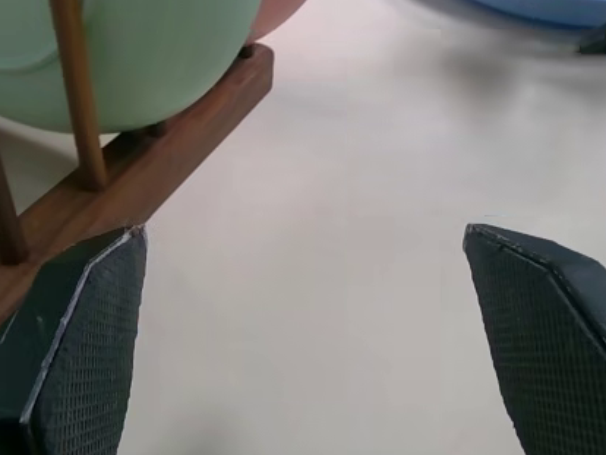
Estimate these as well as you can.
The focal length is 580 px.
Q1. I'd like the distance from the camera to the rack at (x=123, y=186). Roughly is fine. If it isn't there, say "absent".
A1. 7 in

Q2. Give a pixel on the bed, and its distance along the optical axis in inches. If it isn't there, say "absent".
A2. absent

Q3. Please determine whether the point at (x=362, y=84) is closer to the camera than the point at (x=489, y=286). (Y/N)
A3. N

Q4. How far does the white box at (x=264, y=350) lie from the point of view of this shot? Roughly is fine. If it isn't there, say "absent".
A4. absent

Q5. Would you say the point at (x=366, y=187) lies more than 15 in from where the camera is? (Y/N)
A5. N

